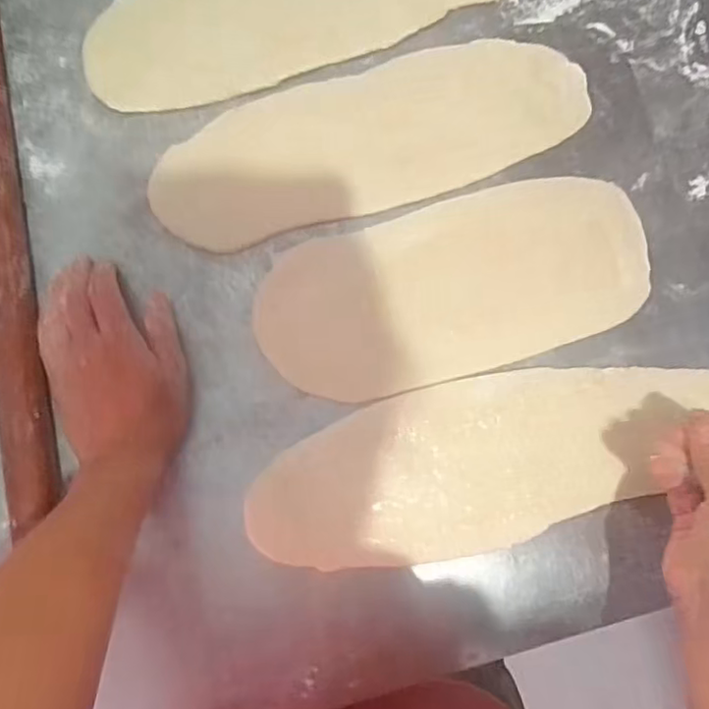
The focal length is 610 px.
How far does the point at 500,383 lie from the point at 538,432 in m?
0.045

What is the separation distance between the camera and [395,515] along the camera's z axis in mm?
417

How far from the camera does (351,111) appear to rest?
0.458 m

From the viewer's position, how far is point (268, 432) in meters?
0.429

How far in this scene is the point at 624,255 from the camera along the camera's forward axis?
1.513 ft

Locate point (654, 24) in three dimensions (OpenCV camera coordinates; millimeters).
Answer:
(245, -270, 495)

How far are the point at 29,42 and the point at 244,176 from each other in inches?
7.67

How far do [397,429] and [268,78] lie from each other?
288 mm

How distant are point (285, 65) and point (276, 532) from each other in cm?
35.2

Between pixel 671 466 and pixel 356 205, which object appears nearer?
pixel 671 466

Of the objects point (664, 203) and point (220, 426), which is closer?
point (220, 426)

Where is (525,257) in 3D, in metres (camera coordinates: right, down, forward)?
(0.128, -0.072, 0.454)

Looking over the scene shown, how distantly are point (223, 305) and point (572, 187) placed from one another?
27.9 cm

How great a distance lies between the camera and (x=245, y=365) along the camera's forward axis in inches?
17.08

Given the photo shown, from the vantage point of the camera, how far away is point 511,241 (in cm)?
45.4

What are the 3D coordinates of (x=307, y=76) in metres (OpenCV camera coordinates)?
(-0.036, -0.214, 0.467)

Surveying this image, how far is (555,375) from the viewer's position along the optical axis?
445 millimetres

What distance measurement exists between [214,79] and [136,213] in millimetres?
123

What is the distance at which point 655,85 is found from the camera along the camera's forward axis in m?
0.488

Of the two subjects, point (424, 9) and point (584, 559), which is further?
point (424, 9)

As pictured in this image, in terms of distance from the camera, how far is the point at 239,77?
469 millimetres
